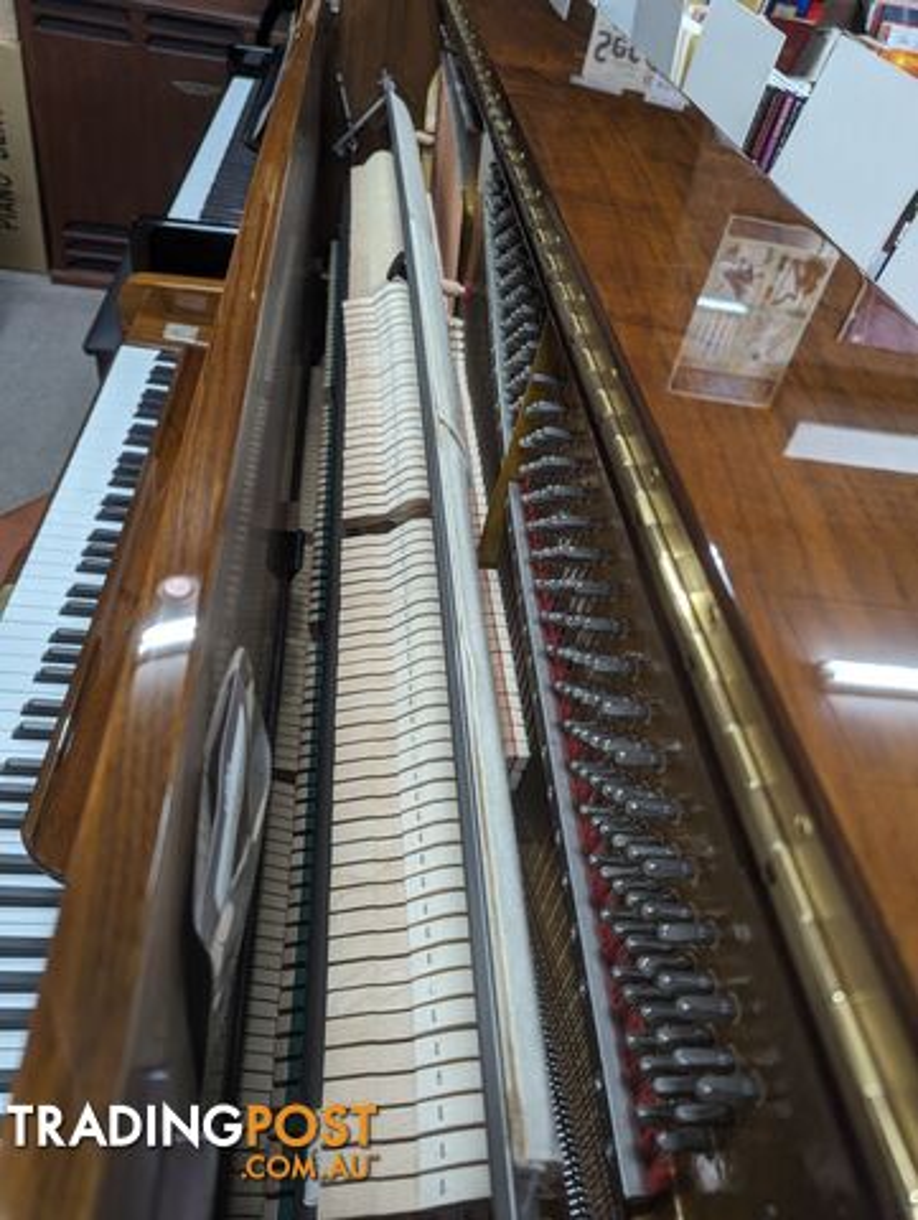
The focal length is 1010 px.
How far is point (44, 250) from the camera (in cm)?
341.5
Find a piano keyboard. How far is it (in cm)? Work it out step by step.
Pixel: (222, 161)
Edge pixels: (202, 219), (250, 77)
Size in the image = sqrt((250 - 202)^2 + (219 - 77)^2) = 150 px
Actual size ≈ 35.7 cm
Depth = focal length * actual size / size in the image = 1010 * 35.7 / 150 = 240.4 cm
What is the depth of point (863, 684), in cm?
79.0
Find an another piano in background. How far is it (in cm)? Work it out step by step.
Pixel: (199, 196)
Edge pixels: (100, 374), (280, 47)
Size in the image = sqrt((280 - 100)^2 + (374 - 47)^2) = 373 px
Actual size ≈ 84.8 cm
Depth = focal length * actual size / size in the image = 1010 * 84.8 / 373 = 229.6 cm
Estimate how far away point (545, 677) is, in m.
1.15
